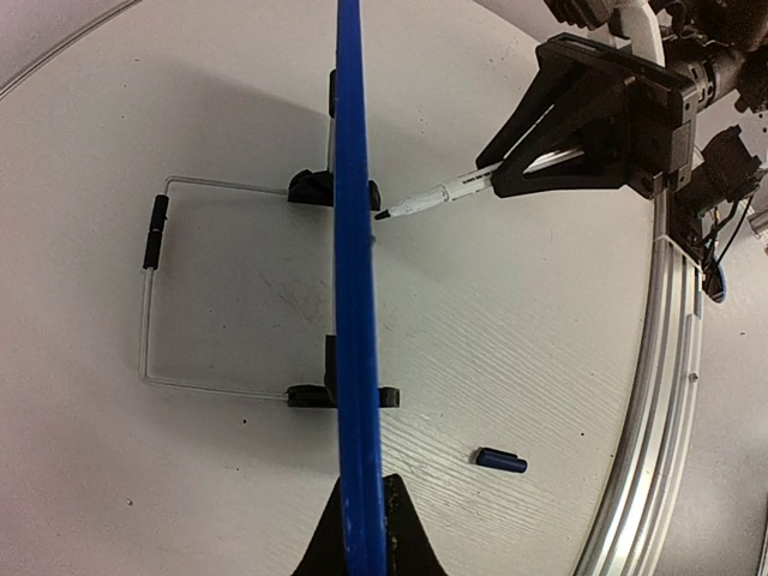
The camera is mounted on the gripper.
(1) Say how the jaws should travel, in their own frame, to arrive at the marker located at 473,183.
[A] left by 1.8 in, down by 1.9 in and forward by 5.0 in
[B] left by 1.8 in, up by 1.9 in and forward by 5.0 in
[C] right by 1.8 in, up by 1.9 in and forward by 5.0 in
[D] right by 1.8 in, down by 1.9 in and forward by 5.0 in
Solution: [C] right by 1.8 in, up by 1.9 in and forward by 5.0 in
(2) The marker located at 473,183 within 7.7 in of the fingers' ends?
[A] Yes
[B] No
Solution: [A] Yes
